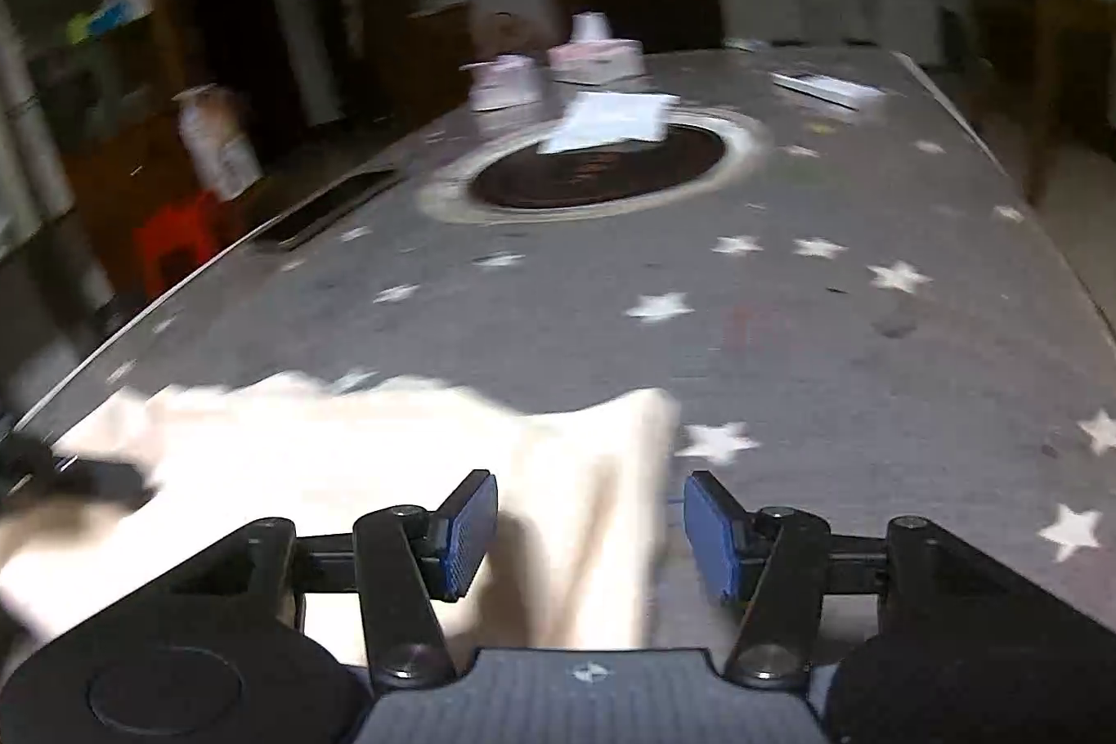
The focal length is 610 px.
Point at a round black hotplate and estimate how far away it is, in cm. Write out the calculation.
Location: (598, 169)
Edge pixels: (469, 189), (725, 151)
Span in pixels = sqrt((725 - 469)^2 + (189 - 151)^2) = 259 px
Actual span: about 22.4 cm
Distance = focal length * actual span / span in pixels = 610 * 22.4 / 259 = 52.8 cm
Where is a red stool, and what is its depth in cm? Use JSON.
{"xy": [181, 238], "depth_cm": 165.2}
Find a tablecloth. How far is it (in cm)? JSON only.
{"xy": [834, 342], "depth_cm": 24.6}
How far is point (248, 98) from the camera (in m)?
3.947
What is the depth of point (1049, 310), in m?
0.233
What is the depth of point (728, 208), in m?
0.380
